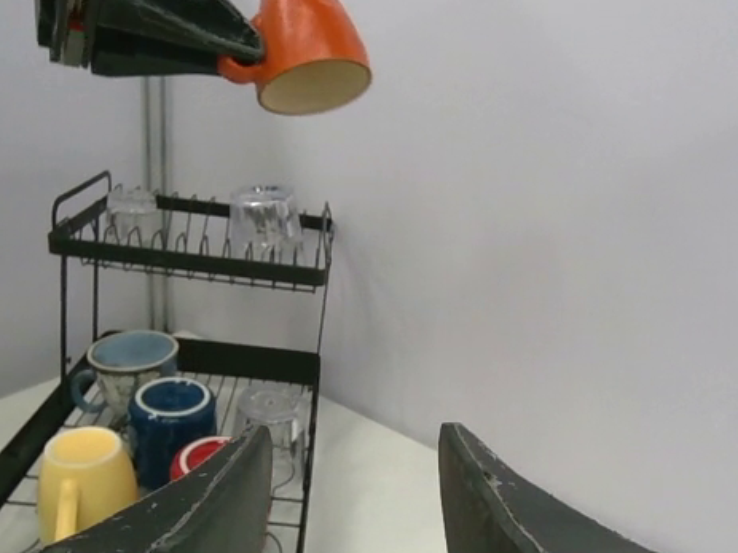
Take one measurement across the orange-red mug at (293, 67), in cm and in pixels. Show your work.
Physical span ≈ 6.7 cm
Edge pixels: (263, 107), (342, 4)
Span in pixels = √((342 - 263)² + (107 - 4)²) = 130 px
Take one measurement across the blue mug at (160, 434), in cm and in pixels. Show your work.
Physical span ≈ 7.8 cm
Edge pixels: (129, 434), (214, 434)
Span in pixels = 214 - 129 = 85 px
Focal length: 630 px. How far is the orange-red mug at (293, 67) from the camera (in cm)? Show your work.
Depth = focal length × physical span / span in pixels = 630 × 6.7 / 130 = 32.5 cm
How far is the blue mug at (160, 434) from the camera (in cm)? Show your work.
Depth = focal length × physical span / span in pixels = 630 × 7.8 / 85 = 57.8 cm
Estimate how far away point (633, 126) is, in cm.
55.9
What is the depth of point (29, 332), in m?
0.83
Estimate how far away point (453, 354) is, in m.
0.73
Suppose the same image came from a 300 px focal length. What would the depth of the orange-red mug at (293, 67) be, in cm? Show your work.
Depth = focal length × physical span / span in pixels = 300 × 6.7 / 130 = 15.5 cm
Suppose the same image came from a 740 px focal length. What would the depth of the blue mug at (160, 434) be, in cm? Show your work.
Depth = focal length × physical span / span in pixels = 740 × 7.8 / 85 = 67.9 cm
